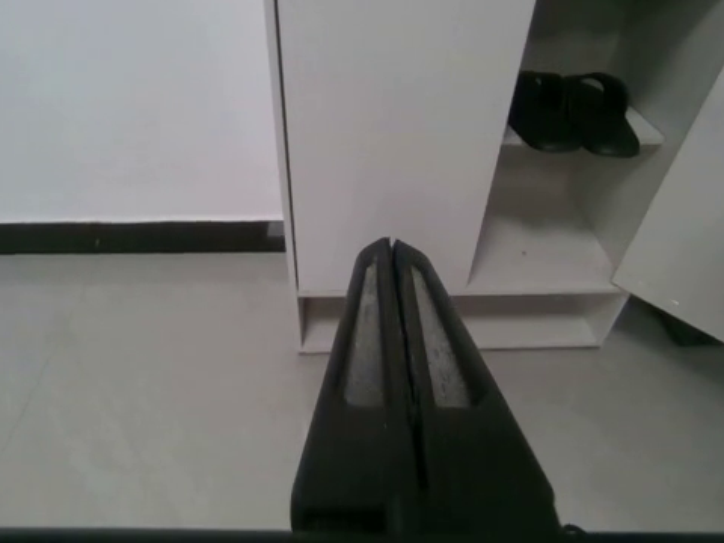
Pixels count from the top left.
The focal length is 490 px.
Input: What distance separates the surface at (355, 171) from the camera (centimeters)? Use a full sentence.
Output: Seen from the camera, the surface at (355, 171) lies at a depth of 54.3 centimetres.
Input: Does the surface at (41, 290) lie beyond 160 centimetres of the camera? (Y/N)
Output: N
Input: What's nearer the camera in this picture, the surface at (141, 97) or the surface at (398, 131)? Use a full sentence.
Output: In this photo, of the surface at (141, 97) and the surface at (398, 131), the one closer to the camera is the surface at (398, 131).
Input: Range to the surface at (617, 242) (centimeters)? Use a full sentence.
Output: The surface at (617, 242) is at a depth of 72.8 centimetres.
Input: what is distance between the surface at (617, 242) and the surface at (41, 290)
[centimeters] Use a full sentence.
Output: As the crow flies, the surface at (617, 242) to the surface at (41, 290) is 95.5 centimetres.
